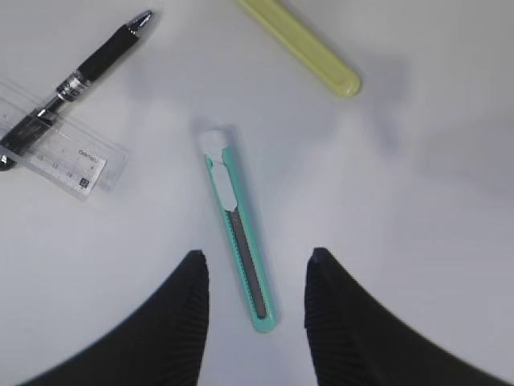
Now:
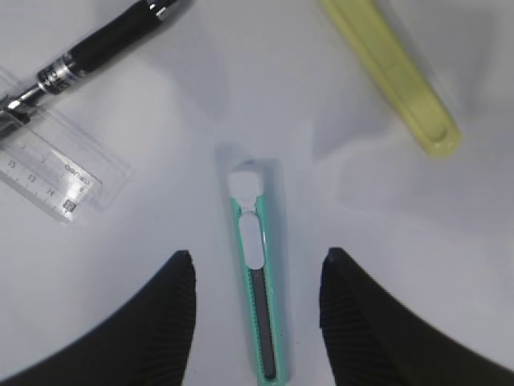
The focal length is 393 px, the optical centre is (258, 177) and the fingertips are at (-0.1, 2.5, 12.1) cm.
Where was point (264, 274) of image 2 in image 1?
[239, 215]
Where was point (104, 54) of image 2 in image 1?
[102, 64]
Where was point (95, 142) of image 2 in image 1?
[101, 136]
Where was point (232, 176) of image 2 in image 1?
[202, 137]
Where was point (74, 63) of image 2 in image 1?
[81, 75]
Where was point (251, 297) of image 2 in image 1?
[233, 238]
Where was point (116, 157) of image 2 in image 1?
[117, 145]
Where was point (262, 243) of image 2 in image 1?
[232, 186]
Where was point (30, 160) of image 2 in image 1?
[53, 152]
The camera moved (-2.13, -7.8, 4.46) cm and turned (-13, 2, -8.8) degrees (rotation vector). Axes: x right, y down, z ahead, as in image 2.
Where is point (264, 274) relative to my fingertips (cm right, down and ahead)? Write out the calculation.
Match in image 1: (239, 215)
Lens distortion: small
Without the rotation = (239, 215) rotated by (13, -2, 8.8) degrees = (226, 121)
Disparity in y = 121 - 274 = -153 px
Pixels from centre = 121 - 177 = -56 px
Depth = (focal length * move down - pixels from centre * move ahead) / disparity = (393 * (-7.8) - (-56) * 4.46) / (-153) = (-3065.4 - (-249.76)) / (-153) = -2815.64 / (-153) = 18.4 cm
Right of the camera = (x - centre x) * depth / focal length = (264 - 258) * 18.4 / 393 = 0.3 cm
Down from the camera = (y - centre y) * depth / focal length = (274 - 177) * 18.4 / 393 = 4.5 cm
From the fingertips = (right, down, depth) - fingertips = (0.3, 4.5, 18.4) - (-0.1, 2.5, 12.1) = (0.4, 2.0, 6.3) cm
Would closing now pinch that exact spot? no
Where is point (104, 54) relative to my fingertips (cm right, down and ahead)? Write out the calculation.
Match in image 1: (102, 64)
Lens distortion: small
Without the rotation = (102, 64) rotated by (13, -2, 8.8) degrees = (97, -71)
Disparity in y = -71 - 54 = -125 px
Pixels from centre = -71 - 177 = -248 px
Depth = (focal length * move down - pixels from centre * move ahead) / disparity = (393 * (-7.8) - (-248) * 4.46) / (-125) = (-3065.4 - (-1106.08)) / (-125) = -1959.32 / (-125) = 15.7 cm
Right of the camera = (x - centre x) * depth / focal length = (104 - 258) * 15.7 / 393 = -6.2 cm
Down from the camera = (y - centre y) * depth / focal length = (54 - 177) * 15.7 / 393 = -4.9 cm
From the fingertips = (right, down, depth) - fingertips = (-6.2, -4.9, 15.7) - (-0.1, 2.5, 12.1) = (-6.1, -7.4, 3.6) cm
Would closing now pinch that exact spot? no
